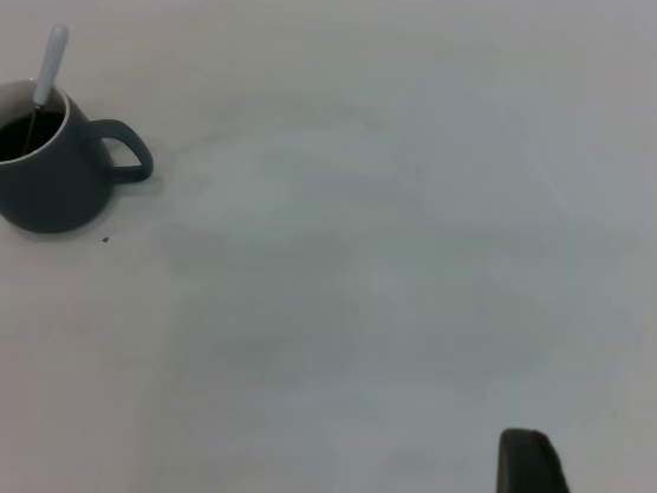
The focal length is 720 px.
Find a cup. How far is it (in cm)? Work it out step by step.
Pixel: (56, 187)
Opposite edges: (29, 230), (110, 120)
Size in the image = √((110 − 29)² + (230 − 120)²) = 137 px
Real size ≈ 11.0 cm
Distance = focal length × real size ÷ size in the image = 720 × 11.0 ÷ 137 = 57.8 cm
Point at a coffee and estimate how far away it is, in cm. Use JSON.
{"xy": [49, 122], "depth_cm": 54.9}
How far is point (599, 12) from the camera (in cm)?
68.6
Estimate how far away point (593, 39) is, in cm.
66.8
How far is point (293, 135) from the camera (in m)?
0.613
